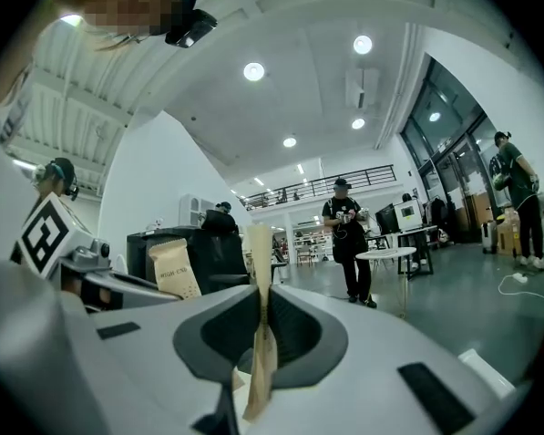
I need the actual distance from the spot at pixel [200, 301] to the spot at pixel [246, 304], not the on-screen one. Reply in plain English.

They're about 3.1 cm apart.

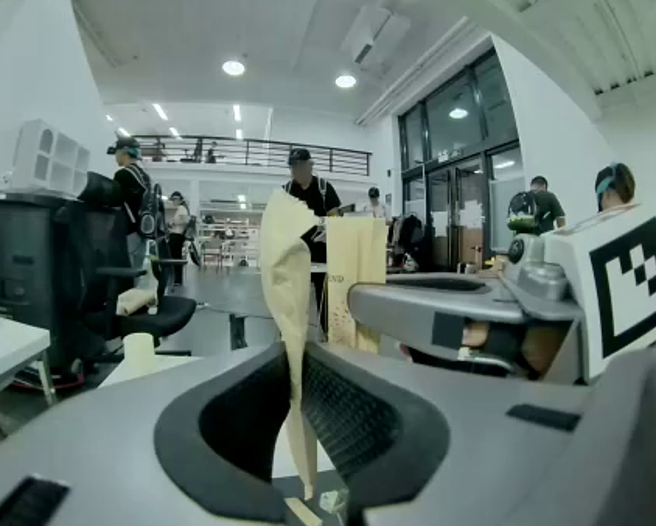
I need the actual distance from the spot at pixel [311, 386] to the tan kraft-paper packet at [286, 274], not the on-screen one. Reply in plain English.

They're about 5.1 cm apart.

